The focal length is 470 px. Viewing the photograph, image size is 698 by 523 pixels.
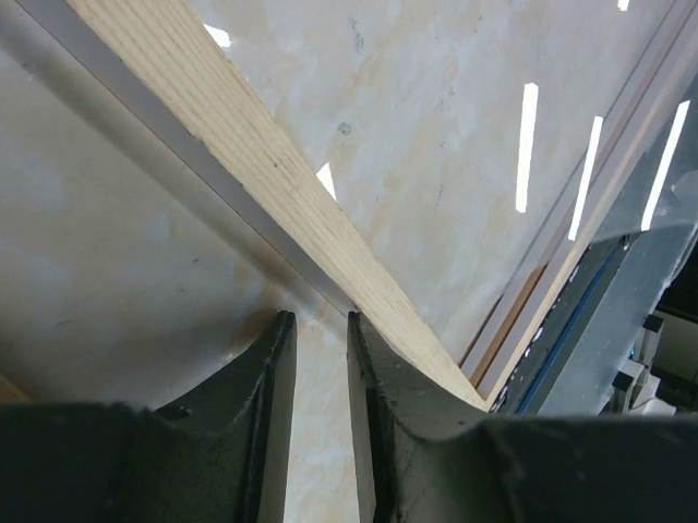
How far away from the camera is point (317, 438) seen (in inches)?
7.56

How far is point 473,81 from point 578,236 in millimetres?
184

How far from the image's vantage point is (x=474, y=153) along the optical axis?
20.7 cm

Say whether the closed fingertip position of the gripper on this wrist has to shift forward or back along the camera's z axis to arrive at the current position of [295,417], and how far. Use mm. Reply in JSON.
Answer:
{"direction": "forward", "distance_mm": 26}

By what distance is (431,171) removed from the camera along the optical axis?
18.6 cm

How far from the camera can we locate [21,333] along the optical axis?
0.091 metres

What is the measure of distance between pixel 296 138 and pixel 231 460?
90mm

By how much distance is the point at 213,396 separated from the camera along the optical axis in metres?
0.080

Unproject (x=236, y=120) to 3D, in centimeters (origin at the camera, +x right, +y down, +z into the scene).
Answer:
(-2.4, -3.0, 10.0)

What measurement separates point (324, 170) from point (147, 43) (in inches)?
2.61

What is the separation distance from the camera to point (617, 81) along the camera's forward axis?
1.034 feet

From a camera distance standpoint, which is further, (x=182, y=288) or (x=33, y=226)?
(x=182, y=288)

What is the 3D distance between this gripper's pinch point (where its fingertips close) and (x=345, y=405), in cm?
6.6

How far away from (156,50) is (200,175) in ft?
0.104

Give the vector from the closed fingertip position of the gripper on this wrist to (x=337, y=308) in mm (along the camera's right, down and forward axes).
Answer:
(5, -2, 21)

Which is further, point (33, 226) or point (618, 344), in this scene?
point (618, 344)

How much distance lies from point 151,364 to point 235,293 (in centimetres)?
2.9

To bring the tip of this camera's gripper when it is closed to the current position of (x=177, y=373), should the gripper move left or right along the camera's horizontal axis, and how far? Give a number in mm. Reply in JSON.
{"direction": "left", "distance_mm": 37}

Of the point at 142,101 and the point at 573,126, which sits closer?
the point at 142,101

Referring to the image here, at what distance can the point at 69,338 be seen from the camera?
9.9 cm

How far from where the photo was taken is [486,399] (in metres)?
0.291

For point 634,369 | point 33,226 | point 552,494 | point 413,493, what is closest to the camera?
point 552,494

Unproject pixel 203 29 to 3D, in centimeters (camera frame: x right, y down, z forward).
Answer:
(-2.8, -4.5, 8.9)

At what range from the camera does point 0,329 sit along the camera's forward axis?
0.289 ft

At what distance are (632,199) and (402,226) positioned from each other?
13.94 inches

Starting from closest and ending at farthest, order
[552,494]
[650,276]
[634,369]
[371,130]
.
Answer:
[552,494]
[371,130]
[650,276]
[634,369]

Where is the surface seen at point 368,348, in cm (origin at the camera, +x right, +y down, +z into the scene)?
(0.4, 2.0, 11.1)
